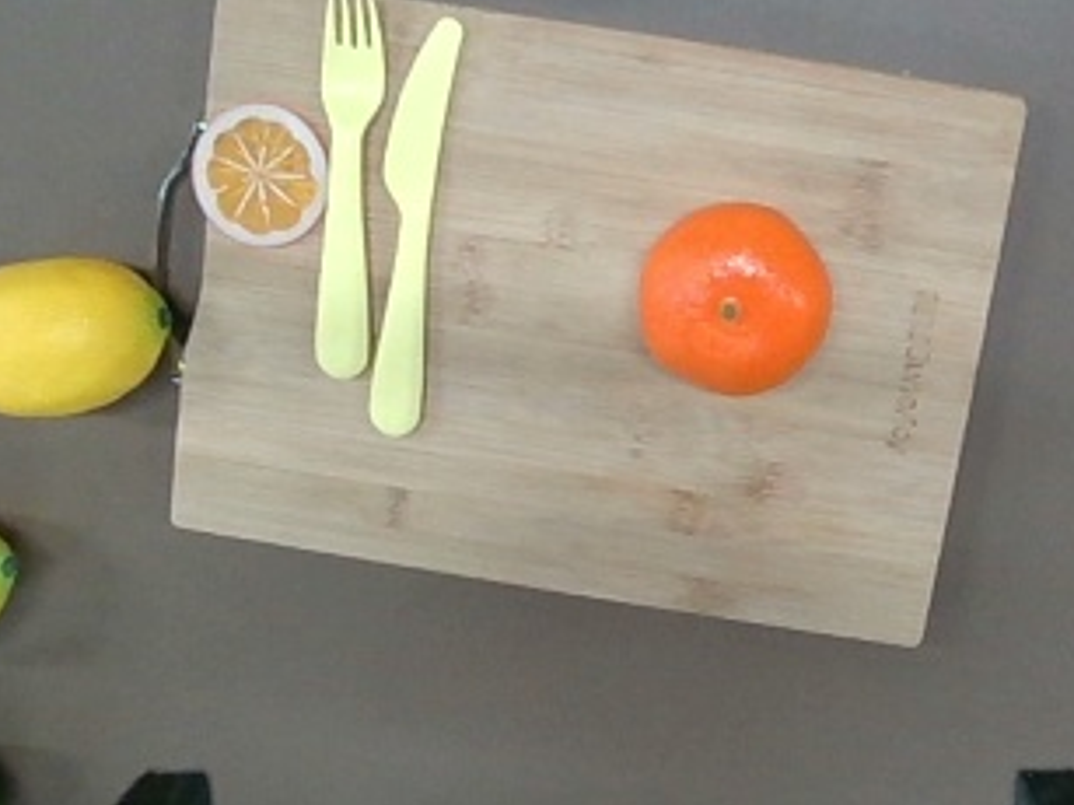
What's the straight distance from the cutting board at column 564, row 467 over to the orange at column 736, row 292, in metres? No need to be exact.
~0.13 metres
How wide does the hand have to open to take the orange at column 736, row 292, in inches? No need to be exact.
~3 inches
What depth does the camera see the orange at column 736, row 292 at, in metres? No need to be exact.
~0.50 metres
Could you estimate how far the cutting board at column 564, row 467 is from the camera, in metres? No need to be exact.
~0.57 metres
